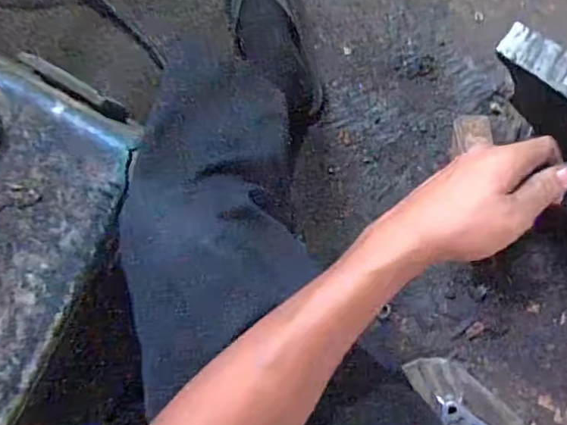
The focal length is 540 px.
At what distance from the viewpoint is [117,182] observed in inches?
19.54

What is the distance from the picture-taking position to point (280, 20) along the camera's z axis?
806 millimetres

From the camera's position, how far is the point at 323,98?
32.74 inches

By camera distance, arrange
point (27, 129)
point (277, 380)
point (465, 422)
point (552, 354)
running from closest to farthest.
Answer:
point (277, 380) < point (27, 129) < point (465, 422) < point (552, 354)

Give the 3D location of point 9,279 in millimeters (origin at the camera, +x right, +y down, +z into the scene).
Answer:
(-242, 61, 518)

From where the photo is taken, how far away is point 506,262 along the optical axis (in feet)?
2.683

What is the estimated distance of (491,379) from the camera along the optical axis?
0.805 meters

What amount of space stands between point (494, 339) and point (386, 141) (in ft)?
1.162

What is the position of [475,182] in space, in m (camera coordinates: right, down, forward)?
(0.128, -0.020, 0.348)

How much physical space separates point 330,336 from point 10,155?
0.343 meters

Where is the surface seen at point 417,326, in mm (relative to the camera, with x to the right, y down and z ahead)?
(210, 178, 823)

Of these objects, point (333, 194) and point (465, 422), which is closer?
point (465, 422)

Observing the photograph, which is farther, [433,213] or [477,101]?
[477,101]

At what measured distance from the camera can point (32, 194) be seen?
50.9cm

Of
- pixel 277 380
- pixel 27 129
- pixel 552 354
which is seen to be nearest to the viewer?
pixel 277 380

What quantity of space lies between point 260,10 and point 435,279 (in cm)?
48.3

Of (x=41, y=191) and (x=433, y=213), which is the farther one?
(x=41, y=191)

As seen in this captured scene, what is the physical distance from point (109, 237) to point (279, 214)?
0.318m

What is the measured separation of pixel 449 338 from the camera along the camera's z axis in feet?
2.687

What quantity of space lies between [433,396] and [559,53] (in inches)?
17.47

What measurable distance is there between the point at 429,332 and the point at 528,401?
18.5 cm

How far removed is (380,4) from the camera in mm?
830

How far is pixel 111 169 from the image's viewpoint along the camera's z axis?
49.6 cm
